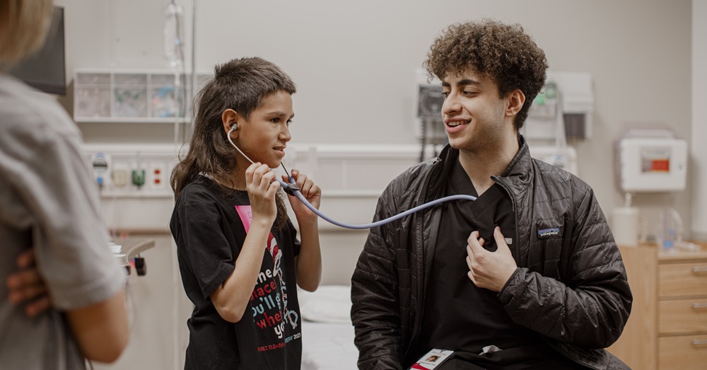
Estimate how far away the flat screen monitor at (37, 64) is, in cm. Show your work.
Endpoints: (56, 6), (58, 95)
True span ≈ 38.3 cm
Span in pixels = √((58 - 56)² + (95 - 6)²) = 89 px
Focal length ≈ 550 px
Distance = focal length · true span / span in pixels = 550 · 38.3 / 89 = 236.7 cm
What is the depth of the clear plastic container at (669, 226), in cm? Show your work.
Endpoints: (671, 207), (667, 250)
True span ≈ 22.9 cm
Span in pixels = √((671 - 667)² + (250 - 207)²) = 43 px
Distance = focal length · true span / span in pixels = 550 · 22.9 / 43 = 292.9 cm
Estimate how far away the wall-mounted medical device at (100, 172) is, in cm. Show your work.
Endpoints: (98, 152), (105, 187)
True span ≈ 16.6 cm
Span in pixels = √((105 - 98)² + (187 - 152)²) = 36 px
Distance = focal length · true span / span in pixels = 550 · 16.6 / 36 = 253.6 cm
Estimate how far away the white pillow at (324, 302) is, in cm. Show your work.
Endpoints: (299, 303), (352, 304)
True span ≈ 23.1 cm
Span in pixels = √((352 - 299)² + (304 - 303)²) = 53 px
Distance = focal length · true span / span in pixels = 550 · 23.1 / 53 = 239.7 cm
